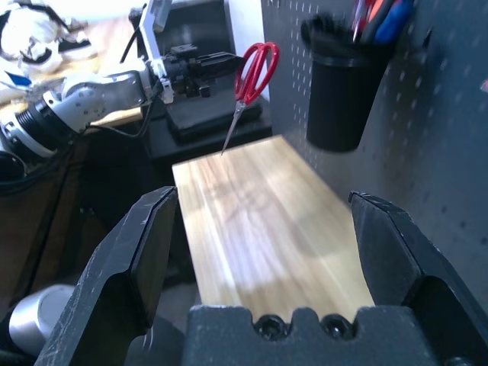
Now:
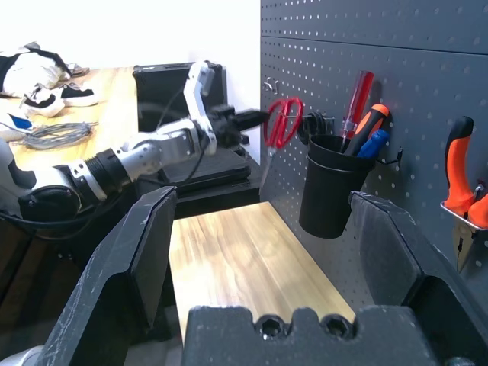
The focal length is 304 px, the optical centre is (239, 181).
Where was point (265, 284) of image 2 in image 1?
[280, 218]
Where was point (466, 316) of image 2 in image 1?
on the gripper
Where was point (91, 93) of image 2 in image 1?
[89, 44]
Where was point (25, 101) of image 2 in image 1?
[23, 59]
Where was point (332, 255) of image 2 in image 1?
[351, 181]
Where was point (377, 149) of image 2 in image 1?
[396, 30]
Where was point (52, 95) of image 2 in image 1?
[47, 49]
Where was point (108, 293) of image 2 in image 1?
on the gripper
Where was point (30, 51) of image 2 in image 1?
[21, 7]
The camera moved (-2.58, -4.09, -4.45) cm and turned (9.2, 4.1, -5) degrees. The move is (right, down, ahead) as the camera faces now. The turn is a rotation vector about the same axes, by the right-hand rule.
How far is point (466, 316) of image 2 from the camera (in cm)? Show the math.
Same point in image 1: it moves with the camera, so can't triangulate
Depth ~ 6.5 cm
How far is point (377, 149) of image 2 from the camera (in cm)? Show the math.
Same point in image 1: (396, 30)
Lens distortion: small
With the camera's turn undone = (396, 30) rotated by (-9.2, -4.1, 5) degrees = (371, 102)
Disparity in y = 102 - 149 = -47 px
Pixels from centre = 102 - 181 = -79 px
Depth = (focal length * move down - pixels from centre * move ahead) / disparity = (304 * (-4.09) - (-79) * (-4.45)) / (-47) = (-1243.36 - 351.55) / (-47) = -1594.91 / (-47) = 33.9 cm
